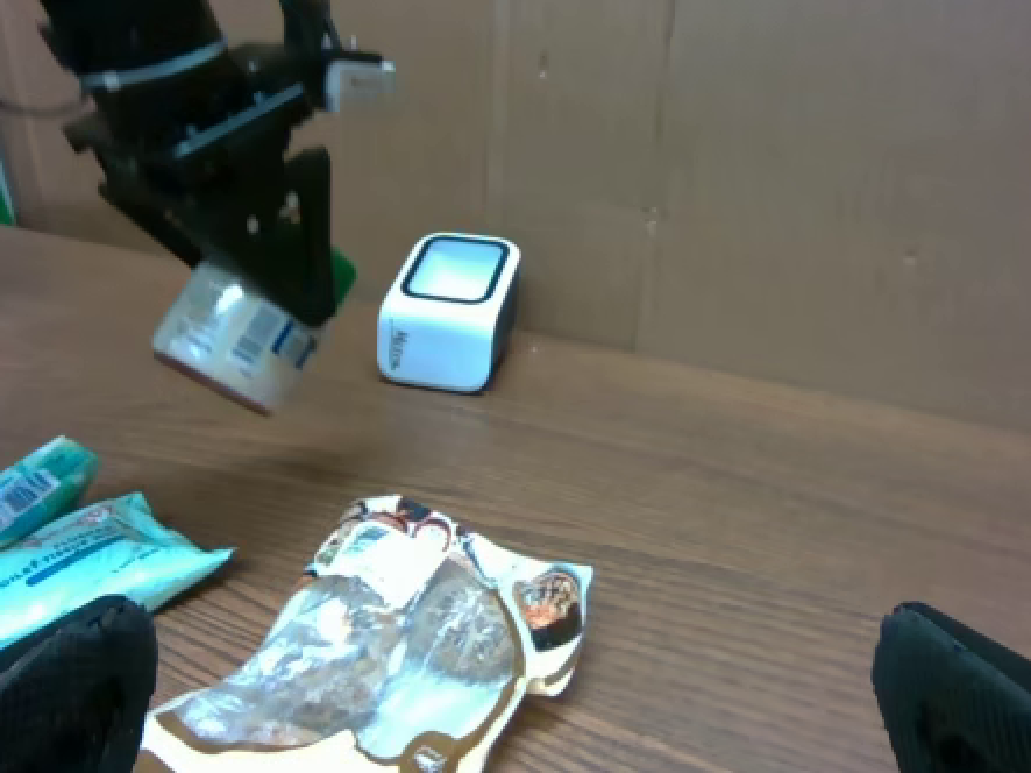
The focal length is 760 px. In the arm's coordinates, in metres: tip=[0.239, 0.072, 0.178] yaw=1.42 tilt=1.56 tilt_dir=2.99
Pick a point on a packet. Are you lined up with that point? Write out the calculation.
Packet: pixel (103, 552)
Spot straight below the gripper: below the image
Error right in the image ≈ -0.182 m
Error up in the image ≈ 0.202 m
Image right, in the arm's axes = (cos(yaw), sin(yaw)) = (cos(1.42), sin(1.42)) = (0.150, 0.989)
Image up, in the arm's axes = (-sin(yaw), cos(yaw)) = (-0.989, 0.150)
Move = error right * image right + error up * image up = -0.182 * (0.150, 0.989) + 0.202 * (-0.989, 0.150) = (-0.227, -0.150) m
New position = tip + move = (0.239, 0.072) + (-0.227, -0.150) = (0.012, -0.078) m
Length of the move = sqrt((-0.227)^2 + (-0.150)^2) = 0.272 m
Lined up (within 0.02 m)? 0.272 >= 0.02, so no
